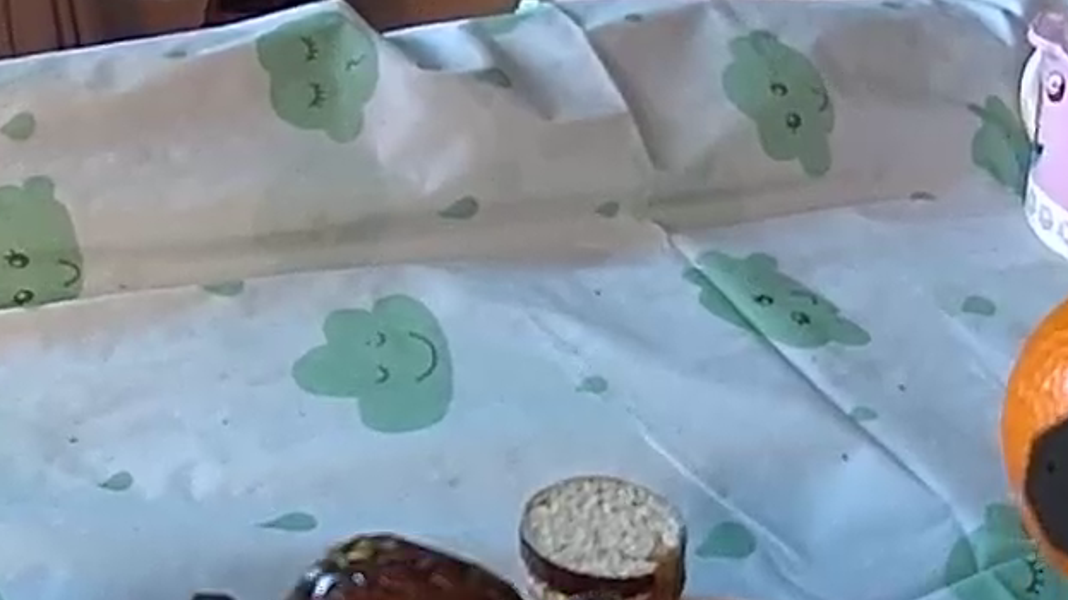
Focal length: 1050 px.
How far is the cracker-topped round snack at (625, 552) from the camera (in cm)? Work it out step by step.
Real size: about 3.3 cm
Edges: (519, 516), (685, 572)
Size in the image = sqrt((685 - 519)^2 + (572 - 516)^2) = 175 px
Depth = focal length * real size / size in the image = 1050 * 3.3 / 175 = 19.8 cm
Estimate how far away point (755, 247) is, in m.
0.346
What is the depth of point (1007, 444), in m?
0.121
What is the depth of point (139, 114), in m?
0.350
